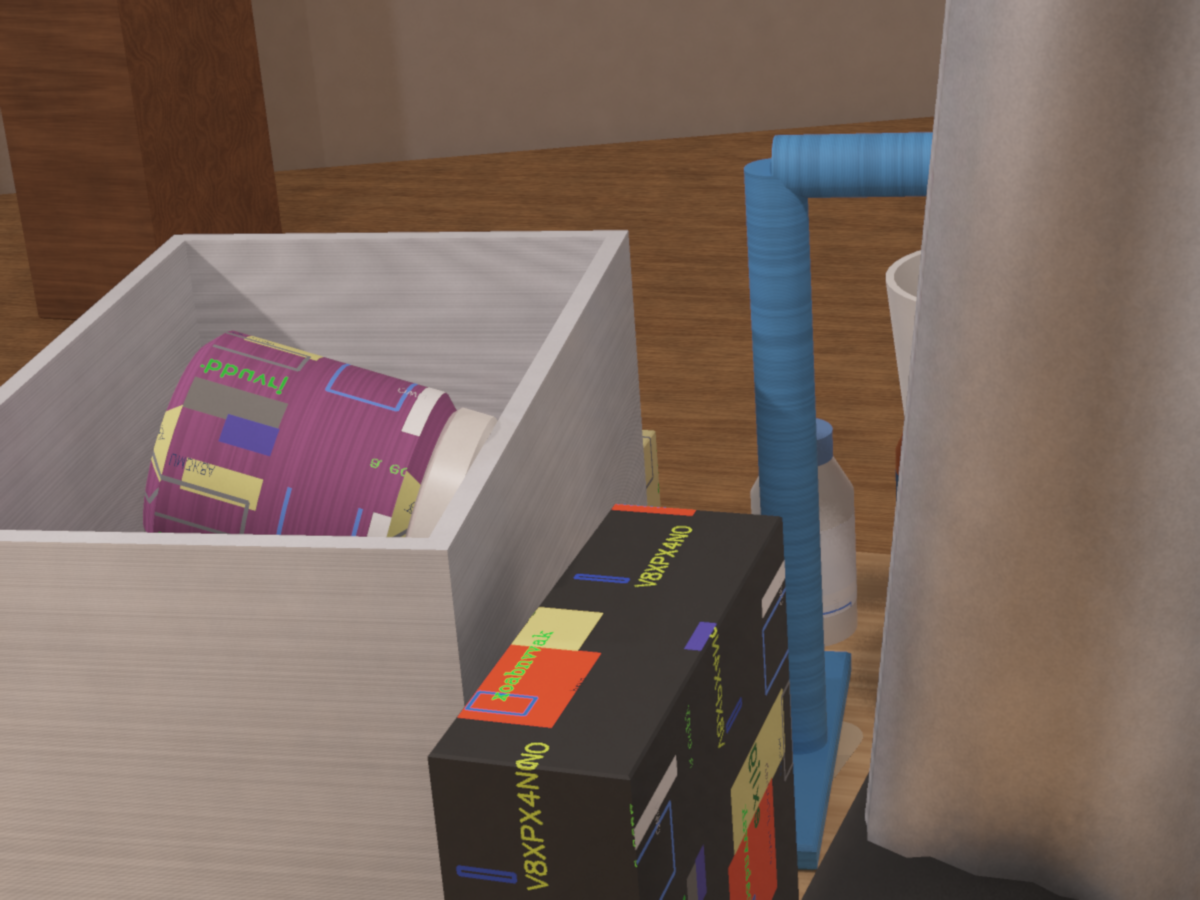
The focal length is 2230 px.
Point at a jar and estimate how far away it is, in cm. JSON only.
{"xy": [304, 447], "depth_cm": 71.3}
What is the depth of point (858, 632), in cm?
105.1
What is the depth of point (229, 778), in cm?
70.4
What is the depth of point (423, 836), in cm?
69.9
